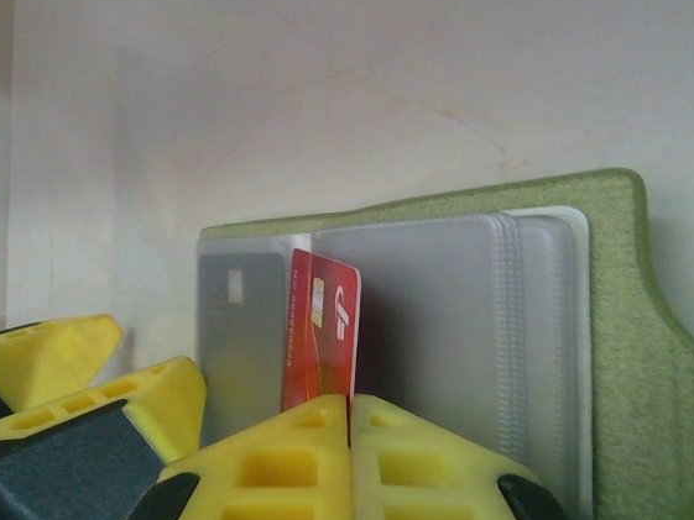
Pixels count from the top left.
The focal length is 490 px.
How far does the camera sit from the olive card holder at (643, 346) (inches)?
3.2 inches
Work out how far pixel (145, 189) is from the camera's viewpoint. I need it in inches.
9.4 inches
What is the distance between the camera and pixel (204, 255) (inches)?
6.9 inches
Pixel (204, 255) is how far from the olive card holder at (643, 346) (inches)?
5.5 inches
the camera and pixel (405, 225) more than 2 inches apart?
yep
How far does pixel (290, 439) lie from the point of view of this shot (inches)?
2.9 inches
